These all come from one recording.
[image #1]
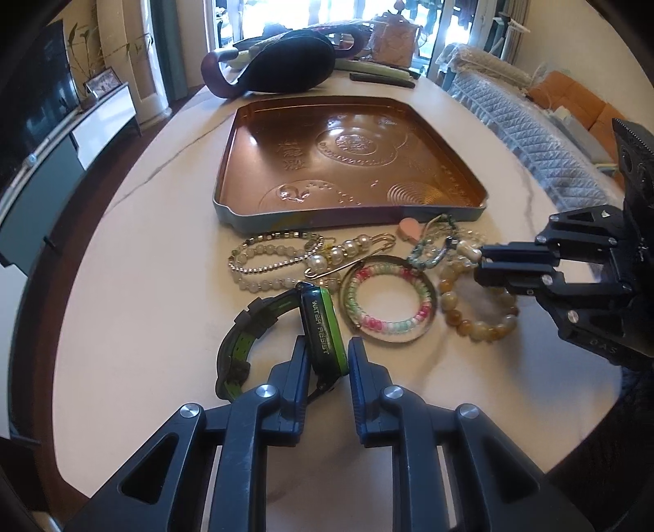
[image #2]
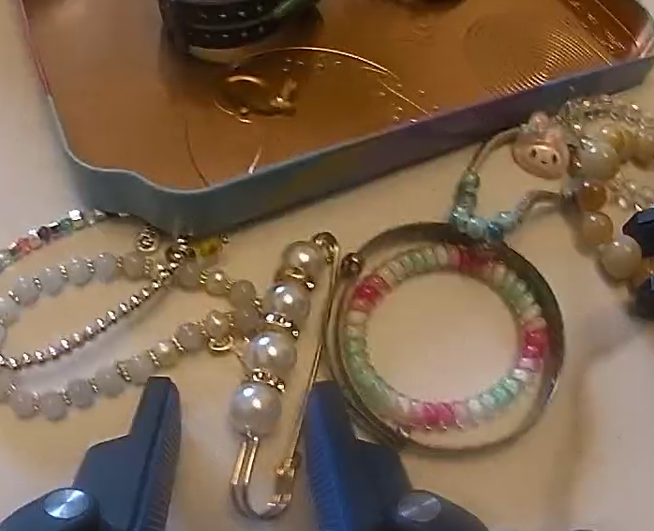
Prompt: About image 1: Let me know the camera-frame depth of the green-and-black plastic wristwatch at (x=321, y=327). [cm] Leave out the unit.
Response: 10

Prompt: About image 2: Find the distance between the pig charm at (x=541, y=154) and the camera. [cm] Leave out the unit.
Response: 18

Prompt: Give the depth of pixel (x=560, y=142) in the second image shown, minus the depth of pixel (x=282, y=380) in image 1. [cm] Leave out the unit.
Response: 10

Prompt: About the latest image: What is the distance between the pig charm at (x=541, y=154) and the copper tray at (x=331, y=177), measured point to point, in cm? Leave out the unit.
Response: 7

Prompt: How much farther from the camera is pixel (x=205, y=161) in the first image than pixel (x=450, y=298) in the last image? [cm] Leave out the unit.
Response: 8

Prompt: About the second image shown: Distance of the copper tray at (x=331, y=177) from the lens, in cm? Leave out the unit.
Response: 16

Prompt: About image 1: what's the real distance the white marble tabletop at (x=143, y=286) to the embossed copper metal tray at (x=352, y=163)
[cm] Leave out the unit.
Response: 22

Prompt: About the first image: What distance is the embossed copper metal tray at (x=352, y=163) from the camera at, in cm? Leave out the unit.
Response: 23

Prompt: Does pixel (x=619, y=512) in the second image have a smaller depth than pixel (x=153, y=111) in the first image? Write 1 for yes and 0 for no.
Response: 1

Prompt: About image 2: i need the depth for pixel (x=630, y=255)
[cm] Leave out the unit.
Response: 16

